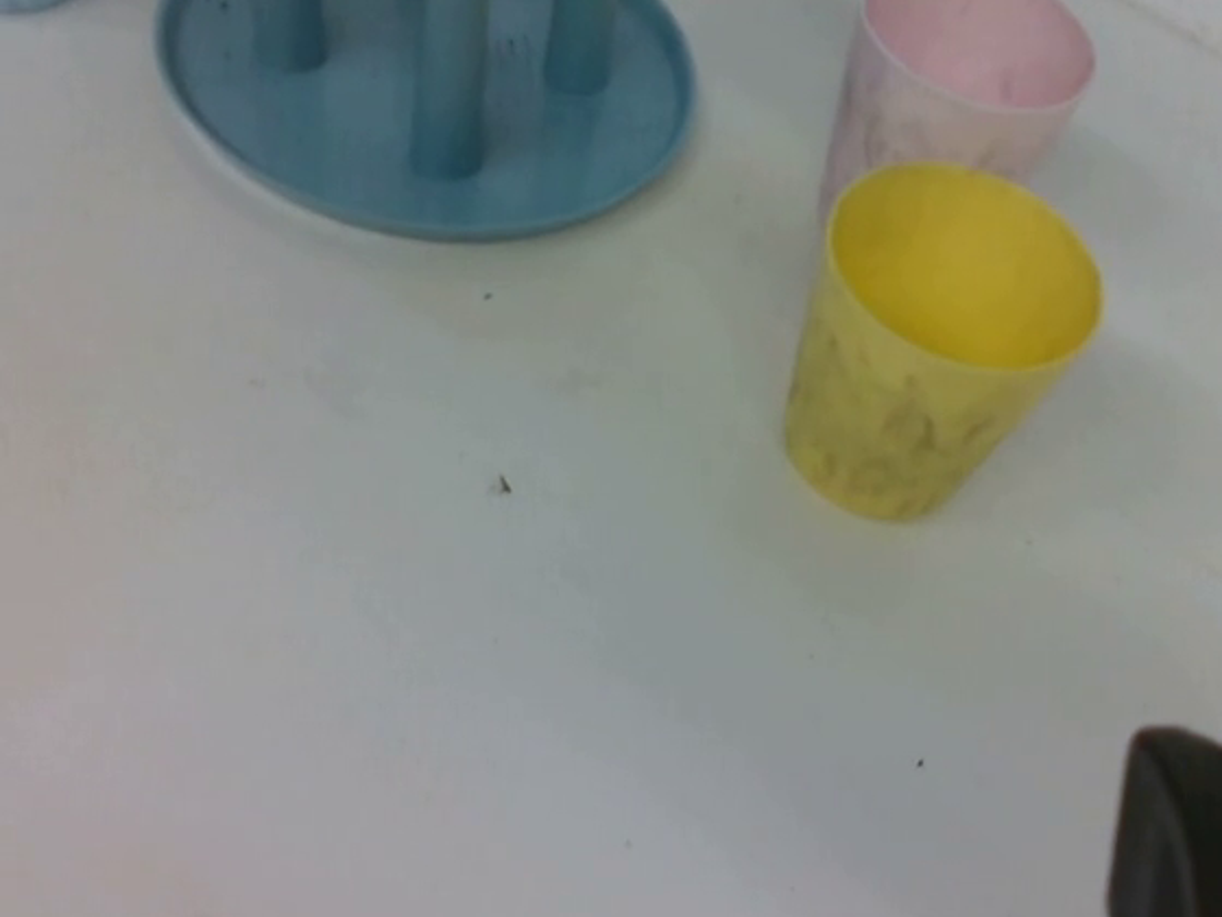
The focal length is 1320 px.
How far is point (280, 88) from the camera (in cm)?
45.7
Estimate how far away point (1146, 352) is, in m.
0.47
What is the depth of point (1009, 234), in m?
0.38
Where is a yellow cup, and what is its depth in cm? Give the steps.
Location: (956, 298)
Endpoints: (906, 518), (987, 173)
Span in pixels = √((987 - 906)² + (518 - 173)²) = 354 px
Real span ≈ 10.2 cm
Depth = focal length · real span / span in pixels = 1320 · 10.2 / 354 = 38.0 cm
